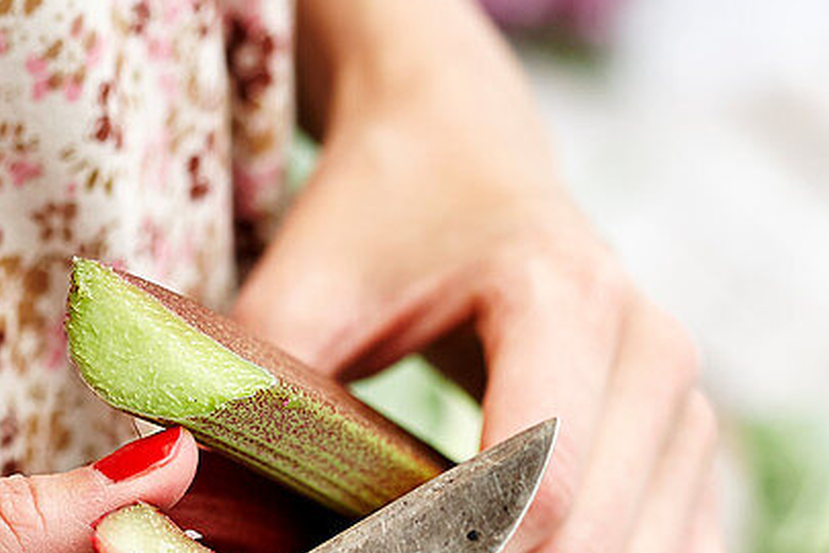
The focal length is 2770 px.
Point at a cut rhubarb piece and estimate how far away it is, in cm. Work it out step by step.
Location: (236, 394)
Edges: (72, 304), (410, 488)
Size in the image = sqrt((410 - 72)**2 + (488 - 304)**2) = 385 px
Real size ~ 6.3 cm
Distance = focal length * real size / size in the image = 2770 * 6.3 / 385 = 45.3 cm
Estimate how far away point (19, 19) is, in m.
0.51
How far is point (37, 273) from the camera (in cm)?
53.8
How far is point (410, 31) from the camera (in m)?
0.62
